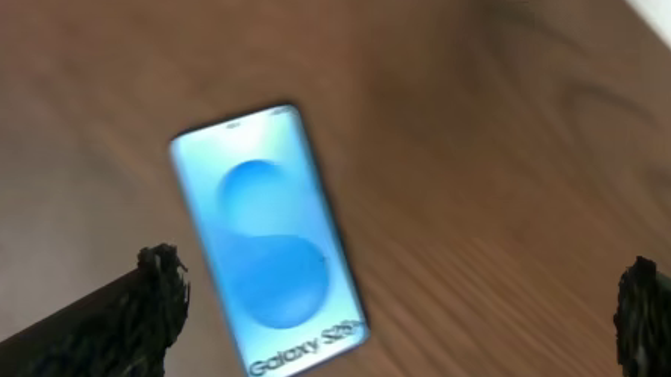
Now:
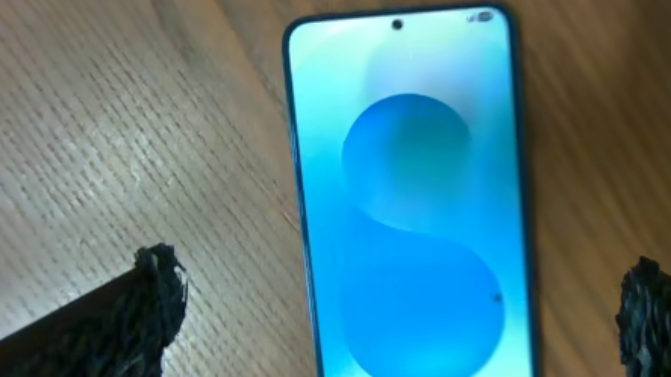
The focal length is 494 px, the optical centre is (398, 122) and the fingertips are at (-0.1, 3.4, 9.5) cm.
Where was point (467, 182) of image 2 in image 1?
[291, 200]
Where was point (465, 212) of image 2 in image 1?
[294, 216]
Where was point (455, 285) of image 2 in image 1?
[298, 259]
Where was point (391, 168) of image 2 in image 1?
[249, 202]
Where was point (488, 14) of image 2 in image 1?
[283, 110]
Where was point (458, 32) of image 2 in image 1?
[268, 122]
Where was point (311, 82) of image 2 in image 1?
[190, 166]
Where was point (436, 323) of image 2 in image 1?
[292, 284]
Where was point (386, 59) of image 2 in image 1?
[232, 144]
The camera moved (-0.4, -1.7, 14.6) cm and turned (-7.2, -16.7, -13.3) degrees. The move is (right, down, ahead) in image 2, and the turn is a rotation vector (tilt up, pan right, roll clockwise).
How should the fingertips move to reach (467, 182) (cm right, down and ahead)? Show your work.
Same point in image 1: (291, 200)
Lens distortion: small
Without the rotation = (291, 200) rotated by (7.2, 16.7, 13.3) degrees = (429, 127)
Shift in y = 127 - 182 = -55 px
Pixels from centre = 127 - 122 = 5 px
Depth = (focal length × move down - pixels from centre × move ahead) / shift = (494 × (-1.7) - 5 × 14.6) / (-55) = (-839.8 - 73) / (-55) = -912.8 / (-55) = 16.6 cm
Right of the camera = (x - centre x) × depth / focal length = (467 - 398) × 16.6 / 494 = 2.3 cm
Down from the camera = (y - centre y) × depth / focal length = (182 - 122) × 16.6 / 494 = 2.0 cm
From the fingertips = (right, down, depth) - fingertips = (2.3, 2.0, 16.6) - (-0.1, 3.4, 9.5) = (2.4, -1.4, 7.1) cm
Would closing now pinch that exact spot? no
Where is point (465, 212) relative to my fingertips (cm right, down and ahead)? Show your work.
Same point in image 1: (294, 216)
Lens distortion: small
Without the rotation = (294, 216) rotated by (7.2, 16.7, 13.3) degrees = (428, 143)
Shift in y = 143 - 212 = -69 px
Pixels from centre = 143 - 122 = 21 px
Depth = (focal length × move down - pixels from centre × move ahead) / shift = (494 × (-1.7) - 21 × 14.6) / (-69) = (-839.8 - 306.6) / (-69) = -1146.4 / (-69) = 16.6 cm
Right of the camera = (x - centre x) × depth / focal length = (465 - 398) × 16.6 / 494 = 2.3 cm
Down from the camera = (y - centre y) × depth / focal length = (212 - 122) × 16.6 / 494 = 3.0 cm
From the fingertips = (right, down, depth) - fingertips = (2.3, 3.0, 16.6) - (-0.1, 3.4, 9.5) = (2.4, -0.4, 7.1) cm
Would closing now pinch that exact spot? no
